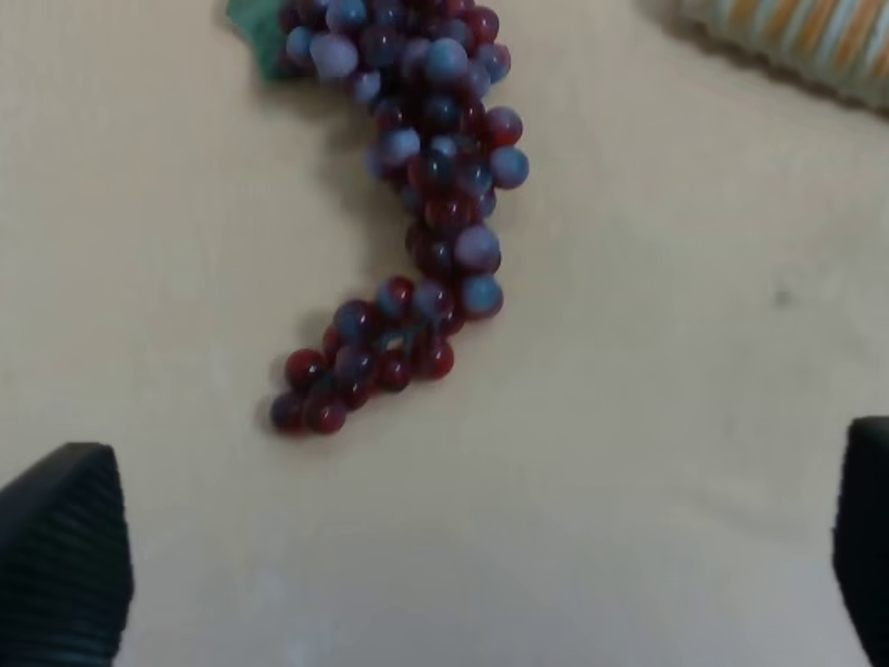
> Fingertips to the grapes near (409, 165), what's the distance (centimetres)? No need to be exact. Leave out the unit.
31
